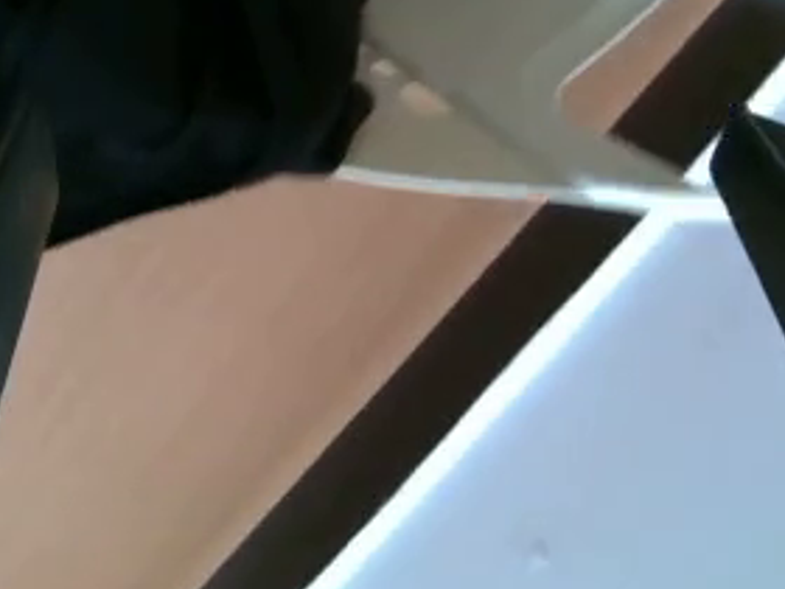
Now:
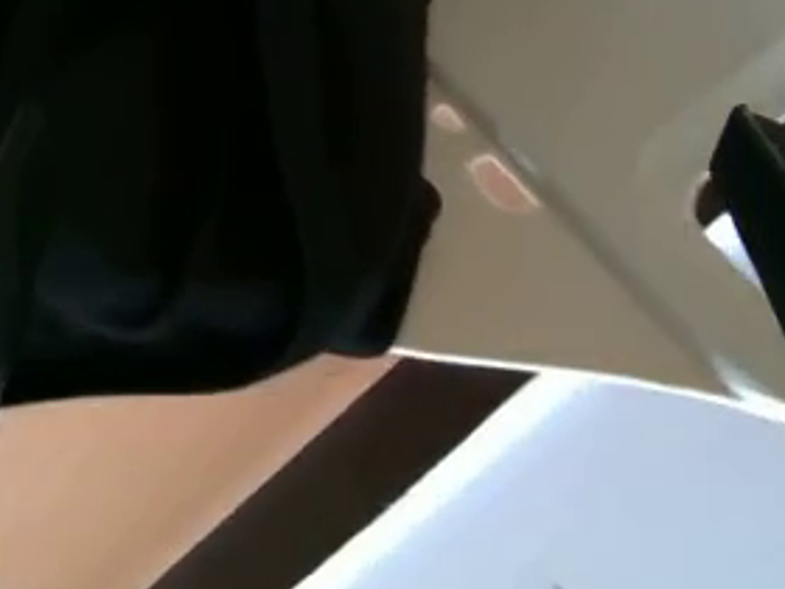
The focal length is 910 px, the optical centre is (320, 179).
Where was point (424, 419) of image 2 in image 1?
[413, 428]
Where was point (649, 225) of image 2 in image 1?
[524, 104]
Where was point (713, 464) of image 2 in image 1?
[662, 417]
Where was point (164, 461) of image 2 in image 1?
[177, 490]
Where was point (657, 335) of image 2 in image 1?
[528, 160]
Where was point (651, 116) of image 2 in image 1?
[529, 45]
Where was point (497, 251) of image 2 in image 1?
[415, 121]
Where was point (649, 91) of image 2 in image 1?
[527, 30]
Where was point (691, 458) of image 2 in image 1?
[644, 416]
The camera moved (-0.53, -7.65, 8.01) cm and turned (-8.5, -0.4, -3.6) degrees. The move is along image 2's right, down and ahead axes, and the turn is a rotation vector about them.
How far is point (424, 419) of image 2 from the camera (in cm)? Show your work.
In image 1: (413, 428)
Lens distortion: small
Corrected for the turn = (413, 428) rotated by (8.5, 0.4, 3.6) degrees = (405, 293)
Shift in y = 293 - 419 = -126 px
Pixels from centre = 293 - 179 = 114 px
Depth = (focal length · move down - pixels from centre · move ahead) / shift = (910 · (-7.65) - 114 · 8.01) / (-126) = (-6961.5 - 913.14) / (-126) = -7874.64 / (-126) = 62.5 cm
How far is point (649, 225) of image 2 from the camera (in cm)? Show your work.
In image 1: (524, 104)
Lens distortion: small
Corrected for the turn = (524, 104) rotated by (8.5, 0.4, 3.6) degrees = (544, -21)
Shift in y = -21 - 225 = -246 px
Pixels from centre = -21 - 179 = -200 px
Depth = (focal length · move down - pixels from centre · move ahead) / shift = (910 · (-7.65) - (-200) · 8.01) / (-246) = (-6961.5 - (-1602)) / (-246) = -5359.5 / (-246) = 21.8 cm
